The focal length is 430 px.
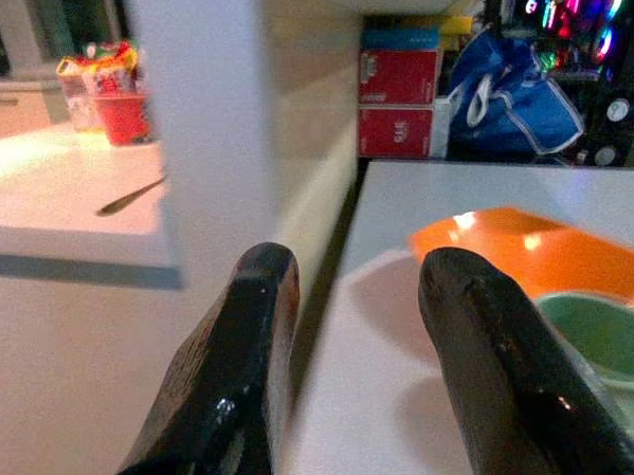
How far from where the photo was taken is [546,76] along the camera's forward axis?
3.056ft

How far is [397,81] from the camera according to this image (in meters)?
0.892

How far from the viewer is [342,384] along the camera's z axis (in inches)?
12.98

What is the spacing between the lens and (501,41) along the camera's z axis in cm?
94.5

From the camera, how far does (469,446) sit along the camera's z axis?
7.6 centimetres

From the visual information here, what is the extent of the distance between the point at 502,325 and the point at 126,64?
89.2 centimetres

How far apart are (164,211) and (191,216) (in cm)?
2.5

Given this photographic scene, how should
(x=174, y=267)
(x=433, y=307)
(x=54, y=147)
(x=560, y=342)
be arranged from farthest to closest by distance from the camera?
1. (x=54, y=147)
2. (x=174, y=267)
3. (x=433, y=307)
4. (x=560, y=342)

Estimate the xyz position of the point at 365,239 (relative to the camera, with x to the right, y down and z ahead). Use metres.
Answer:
(0.063, 0.003, 0.559)

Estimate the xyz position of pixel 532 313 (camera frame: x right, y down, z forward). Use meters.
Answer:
(0.035, 0.012, 0.068)

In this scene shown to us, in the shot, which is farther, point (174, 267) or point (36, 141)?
point (36, 141)

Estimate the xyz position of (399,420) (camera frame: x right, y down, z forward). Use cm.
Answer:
(5.6, 12.5, 29.3)

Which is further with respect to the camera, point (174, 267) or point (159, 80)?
point (174, 267)

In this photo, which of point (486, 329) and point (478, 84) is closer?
point (486, 329)

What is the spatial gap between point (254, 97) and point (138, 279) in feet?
0.751

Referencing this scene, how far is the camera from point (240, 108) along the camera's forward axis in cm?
31.6

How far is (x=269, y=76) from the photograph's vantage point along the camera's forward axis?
334 millimetres

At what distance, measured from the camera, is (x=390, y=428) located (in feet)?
0.945

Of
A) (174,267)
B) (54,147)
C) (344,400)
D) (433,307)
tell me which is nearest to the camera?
(433,307)

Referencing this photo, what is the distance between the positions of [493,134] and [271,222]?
0.760 m

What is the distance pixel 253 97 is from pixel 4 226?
0.327m

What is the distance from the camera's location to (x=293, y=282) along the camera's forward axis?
96 mm

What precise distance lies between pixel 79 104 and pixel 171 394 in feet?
3.104
